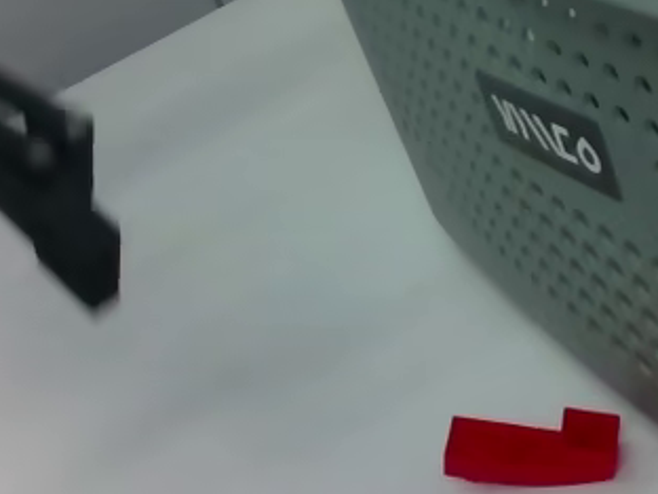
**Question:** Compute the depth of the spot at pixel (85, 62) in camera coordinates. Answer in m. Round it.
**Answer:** 0.84 m

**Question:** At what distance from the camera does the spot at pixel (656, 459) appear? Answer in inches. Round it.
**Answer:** 14 in

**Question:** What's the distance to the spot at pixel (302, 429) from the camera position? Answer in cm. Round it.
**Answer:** 41 cm

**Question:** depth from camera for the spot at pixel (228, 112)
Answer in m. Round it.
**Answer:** 0.61 m

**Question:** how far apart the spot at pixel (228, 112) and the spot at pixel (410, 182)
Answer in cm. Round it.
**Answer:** 14 cm

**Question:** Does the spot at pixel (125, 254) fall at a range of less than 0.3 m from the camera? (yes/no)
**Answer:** no

